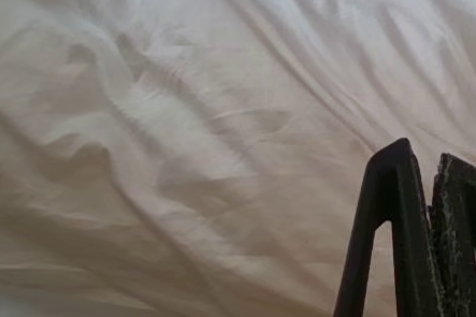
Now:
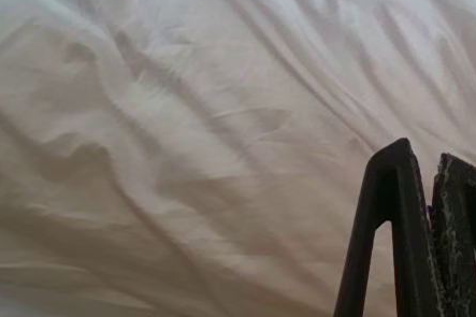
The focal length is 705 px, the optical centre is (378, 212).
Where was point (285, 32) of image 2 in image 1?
[285, 34]
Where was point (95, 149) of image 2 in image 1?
[96, 151]
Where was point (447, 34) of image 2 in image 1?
[447, 36]
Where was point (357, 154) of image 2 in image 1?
[357, 155]
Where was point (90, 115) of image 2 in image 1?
[92, 116]
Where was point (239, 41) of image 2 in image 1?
[239, 42]
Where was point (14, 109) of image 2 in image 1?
[15, 110]
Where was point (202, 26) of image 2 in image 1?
[203, 27]
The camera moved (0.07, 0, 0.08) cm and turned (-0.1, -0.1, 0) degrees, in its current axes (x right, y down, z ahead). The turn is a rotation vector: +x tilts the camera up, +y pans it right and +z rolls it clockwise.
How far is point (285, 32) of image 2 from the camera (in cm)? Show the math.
In image 1: (285, 34)
Lens distortion: small
With the camera's turn undone = (285, 34) rotated by (0.1, 0.1, 0) degrees = (286, 33)
Shift in x = 286 − 285 = 1 px, too small to triangulate
Depth ≈ 42.3 cm
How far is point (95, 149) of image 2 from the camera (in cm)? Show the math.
In image 1: (96, 151)
Lens distortion: small
With the camera's turn undone = (96, 151) rotated by (0.1, 0.1, 0) degrees = (97, 150)
Shift in x = 97 − 95 = 2 px, too small to triangulate
Depth ≈ 41.0 cm
